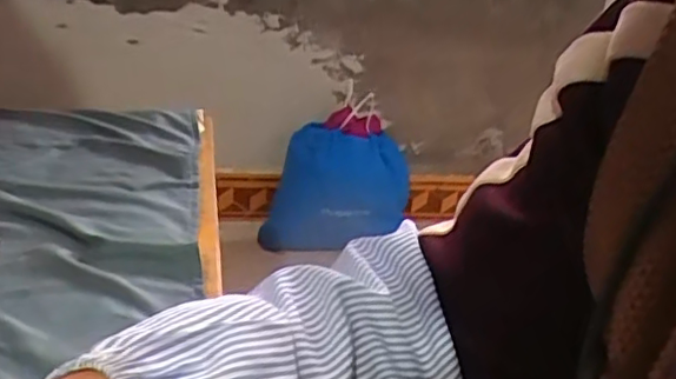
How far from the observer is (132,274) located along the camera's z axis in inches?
23.15

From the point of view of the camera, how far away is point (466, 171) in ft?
6.346

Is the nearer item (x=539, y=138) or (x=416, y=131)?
(x=539, y=138)

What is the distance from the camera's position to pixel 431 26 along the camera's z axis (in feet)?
5.368

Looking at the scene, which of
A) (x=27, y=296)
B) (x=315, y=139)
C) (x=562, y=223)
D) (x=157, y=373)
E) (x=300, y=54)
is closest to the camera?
(x=157, y=373)

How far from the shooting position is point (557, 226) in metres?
0.285

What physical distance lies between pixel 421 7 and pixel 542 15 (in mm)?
264

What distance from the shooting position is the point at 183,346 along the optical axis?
10.44 inches

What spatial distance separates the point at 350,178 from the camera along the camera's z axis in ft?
5.441

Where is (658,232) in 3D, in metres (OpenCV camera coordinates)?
(0.105, 0.014, 0.234)

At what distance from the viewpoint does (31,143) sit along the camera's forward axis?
2.914 ft

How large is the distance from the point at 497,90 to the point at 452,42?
0.743ft

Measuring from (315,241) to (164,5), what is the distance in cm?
65.3

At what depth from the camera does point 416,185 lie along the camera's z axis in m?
1.907

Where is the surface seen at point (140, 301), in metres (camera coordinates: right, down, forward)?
(-0.154, 0.088, 0.557)

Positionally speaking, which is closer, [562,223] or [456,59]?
[562,223]

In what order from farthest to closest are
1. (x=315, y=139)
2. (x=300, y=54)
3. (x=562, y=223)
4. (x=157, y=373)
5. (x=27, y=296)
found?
(x=300, y=54)
(x=315, y=139)
(x=27, y=296)
(x=562, y=223)
(x=157, y=373)

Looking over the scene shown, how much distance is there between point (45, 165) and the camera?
33.26 inches

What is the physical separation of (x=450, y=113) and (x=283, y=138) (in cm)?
44.1

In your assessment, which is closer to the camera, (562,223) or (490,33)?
(562,223)

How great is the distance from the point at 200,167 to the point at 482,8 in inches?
41.42

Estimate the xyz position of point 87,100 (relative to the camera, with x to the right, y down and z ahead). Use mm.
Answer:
(-624, -222, 1775)

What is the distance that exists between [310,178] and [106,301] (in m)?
1.079
